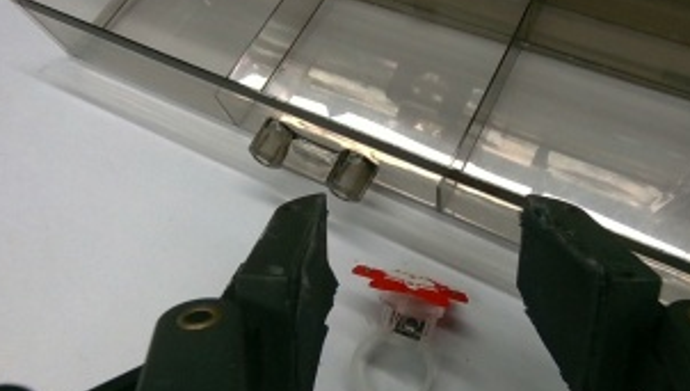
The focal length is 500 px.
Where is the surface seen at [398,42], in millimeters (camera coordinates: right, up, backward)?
(19, 52, -169)

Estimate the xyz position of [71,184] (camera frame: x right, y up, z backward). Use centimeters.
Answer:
(-8.8, 0.4, -16.6)

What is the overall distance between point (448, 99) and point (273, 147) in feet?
0.19

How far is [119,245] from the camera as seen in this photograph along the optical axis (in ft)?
0.50

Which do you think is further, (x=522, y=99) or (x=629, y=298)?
(x=522, y=99)

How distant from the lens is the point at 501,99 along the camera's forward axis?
6.00 inches

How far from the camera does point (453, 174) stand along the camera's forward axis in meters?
0.11

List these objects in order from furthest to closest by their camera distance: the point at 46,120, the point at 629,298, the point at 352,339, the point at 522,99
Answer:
the point at 46,120 → the point at 522,99 → the point at 352,339 → the point at 629,298

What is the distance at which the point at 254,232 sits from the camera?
0.15 m

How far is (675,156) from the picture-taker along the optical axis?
0.442ft

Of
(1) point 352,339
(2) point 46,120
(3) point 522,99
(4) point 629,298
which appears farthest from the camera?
(2) point 46,120

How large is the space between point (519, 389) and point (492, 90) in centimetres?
8.5

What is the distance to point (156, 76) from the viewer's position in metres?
0.16

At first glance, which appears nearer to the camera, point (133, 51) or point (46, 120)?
point (133, 51)

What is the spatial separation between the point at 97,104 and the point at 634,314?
0.18 meters

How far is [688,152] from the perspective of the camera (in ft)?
0.44

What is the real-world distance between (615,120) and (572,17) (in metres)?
0.04

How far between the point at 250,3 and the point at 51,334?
0.421 ft

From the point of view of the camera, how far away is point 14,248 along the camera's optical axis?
0.16 metres

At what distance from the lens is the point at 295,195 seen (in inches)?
5.95

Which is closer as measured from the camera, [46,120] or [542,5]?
[542,5]

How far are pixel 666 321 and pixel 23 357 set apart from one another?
0.513 ft

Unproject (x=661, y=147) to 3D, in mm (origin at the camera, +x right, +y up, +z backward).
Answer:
(92, 14, -137)
